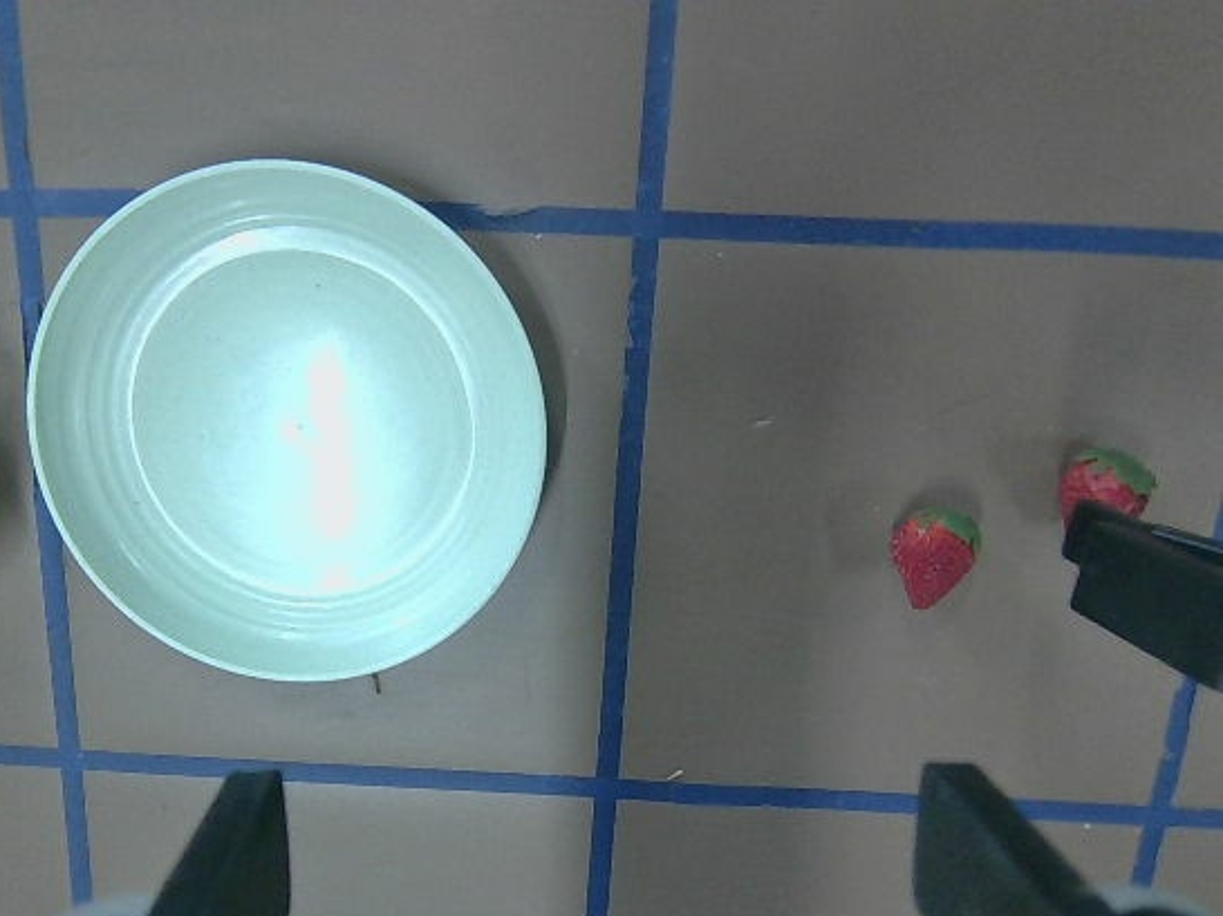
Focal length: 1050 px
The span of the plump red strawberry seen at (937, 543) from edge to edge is 1.4 inches.
